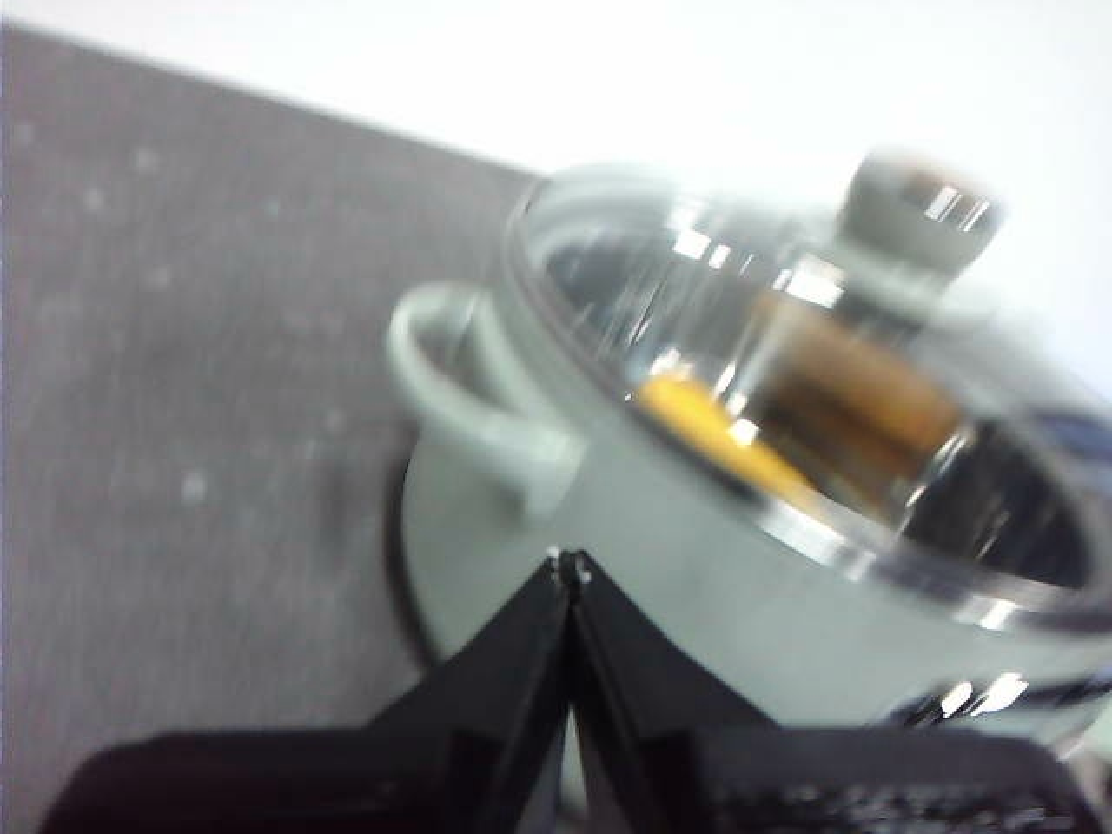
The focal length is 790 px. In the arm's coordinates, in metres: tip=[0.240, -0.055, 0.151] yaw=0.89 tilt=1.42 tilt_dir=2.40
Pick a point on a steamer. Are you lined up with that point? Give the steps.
Steamer: at (697, 539)
Spot straight below the gripper: below the picture
Gap right in the picture ≈ 0.038 m
Gap up in the picture ≈ 0.045 m
Picture right, in the arm's axes = (cos(yaw), sin(yaw)) = (cos(0.89), sin(0.89)) = (0.629, 0.777)
Picture up, in the arm's axes = (-sin(yaw), cos(yaw)) = (-0.777, 0.629)
Move = gap right × picture right + gap up × picture up = 0.038 × (0.629, 0.777) + 0.045 × (-0.777, 0.629) = (-0.011, 0.058) m
New position = tip + move = (0.240, -0.055) + (-0.011, 0.058) = (0.229, 0.003) m
Distance to move = √((-0.011)² + 0.058²) = 0.059 m
Lined up (within 0.02 m)? 0.059 ≥ 0.02, so no
